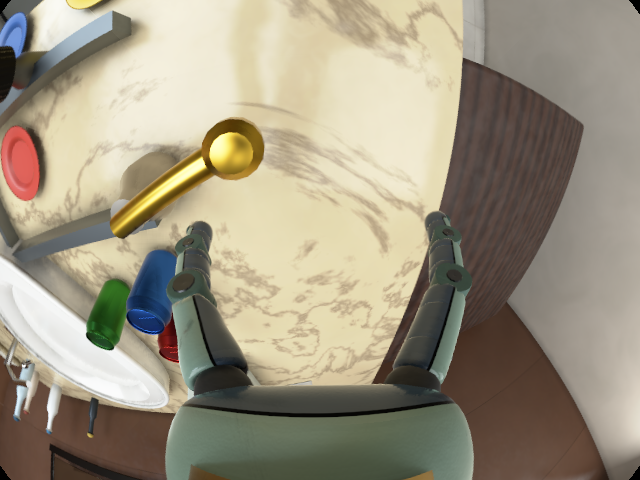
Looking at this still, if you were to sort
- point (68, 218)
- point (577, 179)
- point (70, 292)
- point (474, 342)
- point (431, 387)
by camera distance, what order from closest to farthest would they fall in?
point (431, 387) → point (68, 218) → point (70, 292) → point (577, 179) → point (474, 342)

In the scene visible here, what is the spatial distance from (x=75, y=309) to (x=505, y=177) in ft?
3.051

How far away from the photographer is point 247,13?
14.7 cm

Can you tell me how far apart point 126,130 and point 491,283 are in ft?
3.548

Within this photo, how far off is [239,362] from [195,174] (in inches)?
5.03

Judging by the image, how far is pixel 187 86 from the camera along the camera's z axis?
17.8cm

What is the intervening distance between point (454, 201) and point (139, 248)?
1.878ft

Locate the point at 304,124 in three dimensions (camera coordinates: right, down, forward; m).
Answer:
(-0.017, -0.126, 0.236)

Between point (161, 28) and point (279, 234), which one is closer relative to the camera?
point (161, 28)

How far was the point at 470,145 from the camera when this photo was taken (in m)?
0.363

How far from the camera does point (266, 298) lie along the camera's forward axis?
1.254 feet

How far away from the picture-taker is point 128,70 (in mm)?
142

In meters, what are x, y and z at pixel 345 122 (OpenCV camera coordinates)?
(0.029, -0.133, 0.244)

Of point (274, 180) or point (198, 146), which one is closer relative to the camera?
point (198, 146)

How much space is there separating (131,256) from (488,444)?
1.377m

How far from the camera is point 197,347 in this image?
4.2 cm

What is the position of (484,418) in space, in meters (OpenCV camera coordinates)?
(0.754, 0.818, 0.671)

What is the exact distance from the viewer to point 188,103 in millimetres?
189

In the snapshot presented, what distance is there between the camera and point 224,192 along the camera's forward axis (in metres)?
0.260

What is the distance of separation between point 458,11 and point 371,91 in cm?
19.1

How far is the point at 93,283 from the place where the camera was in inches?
10.78

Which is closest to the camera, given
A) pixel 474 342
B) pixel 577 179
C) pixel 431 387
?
pixel 431 387

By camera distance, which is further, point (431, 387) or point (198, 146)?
point (198, 146)
